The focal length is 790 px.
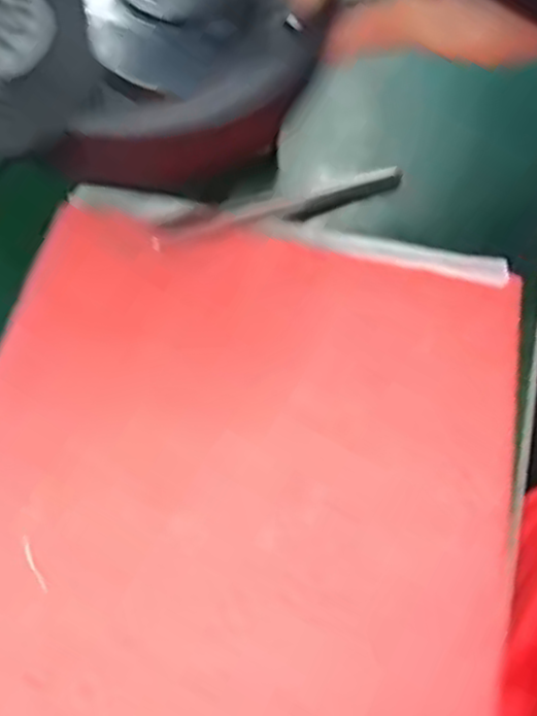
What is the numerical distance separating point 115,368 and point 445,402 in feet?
0.484

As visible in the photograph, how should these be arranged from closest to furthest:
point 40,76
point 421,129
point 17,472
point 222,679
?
point 40,76
point 222,679
point 17,472
point 421,129

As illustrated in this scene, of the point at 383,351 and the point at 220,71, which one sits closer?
the point at 220,71

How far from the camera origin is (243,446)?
0.340 meters

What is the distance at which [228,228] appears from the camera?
1.214ft

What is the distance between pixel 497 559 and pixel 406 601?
0.135ft

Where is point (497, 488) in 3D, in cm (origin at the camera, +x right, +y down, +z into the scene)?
(9.8, 5.6, 33.3)

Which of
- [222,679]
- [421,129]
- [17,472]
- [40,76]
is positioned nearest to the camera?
[40,76]

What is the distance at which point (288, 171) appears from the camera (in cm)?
53.0

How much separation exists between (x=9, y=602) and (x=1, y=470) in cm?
5.4

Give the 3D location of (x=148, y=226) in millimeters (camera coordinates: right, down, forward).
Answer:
(-56, -62, 368)

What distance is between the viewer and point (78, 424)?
0.345m

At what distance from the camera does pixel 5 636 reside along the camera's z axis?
12.31 inches

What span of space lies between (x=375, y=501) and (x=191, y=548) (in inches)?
3.12

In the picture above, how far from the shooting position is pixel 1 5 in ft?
0.806

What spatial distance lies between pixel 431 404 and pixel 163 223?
149 mm

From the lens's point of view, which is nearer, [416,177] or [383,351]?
[383,351]

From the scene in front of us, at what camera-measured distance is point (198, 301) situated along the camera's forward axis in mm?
360

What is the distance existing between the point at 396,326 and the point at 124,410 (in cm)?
12.7

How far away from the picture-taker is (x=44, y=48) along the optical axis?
0.243 m

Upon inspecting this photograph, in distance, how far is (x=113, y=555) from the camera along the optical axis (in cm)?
32.4

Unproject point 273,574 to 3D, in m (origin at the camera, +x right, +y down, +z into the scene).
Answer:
(0.002, 0.088, 0.321)

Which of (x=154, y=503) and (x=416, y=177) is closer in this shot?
(x=154, y=503)
